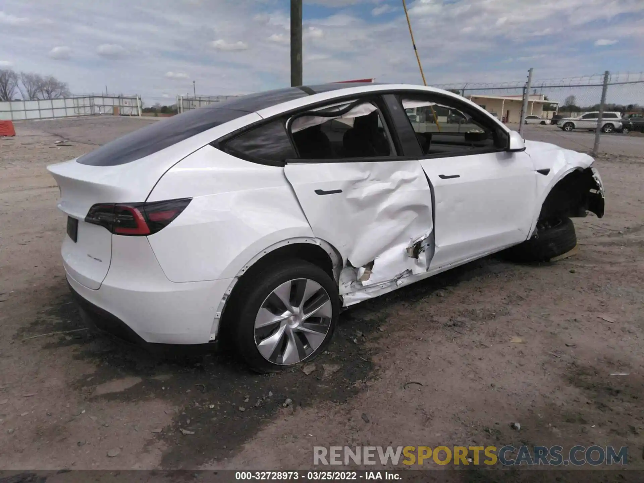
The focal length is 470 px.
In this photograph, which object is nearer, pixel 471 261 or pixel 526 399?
pixel 526 399

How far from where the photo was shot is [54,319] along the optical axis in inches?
144

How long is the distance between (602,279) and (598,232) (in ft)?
6.08

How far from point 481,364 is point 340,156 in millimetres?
1638

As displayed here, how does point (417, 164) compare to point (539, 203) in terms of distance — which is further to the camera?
point (539, 203)

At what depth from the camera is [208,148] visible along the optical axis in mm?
2588

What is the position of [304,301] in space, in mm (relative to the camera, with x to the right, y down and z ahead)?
(-105, 368, 2859)

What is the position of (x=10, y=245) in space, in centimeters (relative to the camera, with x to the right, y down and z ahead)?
(-357, 4, 538)

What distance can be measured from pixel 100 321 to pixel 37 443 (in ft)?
2.17

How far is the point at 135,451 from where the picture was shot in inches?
91.0

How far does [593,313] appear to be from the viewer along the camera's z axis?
371cm

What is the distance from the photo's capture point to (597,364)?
3037mm

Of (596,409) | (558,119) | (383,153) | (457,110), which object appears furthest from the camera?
(558,119)

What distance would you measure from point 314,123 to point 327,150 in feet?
0.62

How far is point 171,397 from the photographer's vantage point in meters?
2.74

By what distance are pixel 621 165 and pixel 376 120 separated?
11.2 metres

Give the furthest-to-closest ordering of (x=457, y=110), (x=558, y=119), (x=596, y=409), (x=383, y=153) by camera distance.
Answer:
(x=558, y=119), (x=457, y=110), (x=383, y=153), (x=596, y=409)

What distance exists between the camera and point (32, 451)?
230cm

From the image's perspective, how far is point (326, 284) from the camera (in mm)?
2908

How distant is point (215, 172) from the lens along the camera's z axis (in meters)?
2.53

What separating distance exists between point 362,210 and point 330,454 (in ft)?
4.83

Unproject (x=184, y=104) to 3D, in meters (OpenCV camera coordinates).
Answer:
(-10.55, -10.50, 35.97)

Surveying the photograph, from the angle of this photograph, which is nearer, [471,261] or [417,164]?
[417,164]
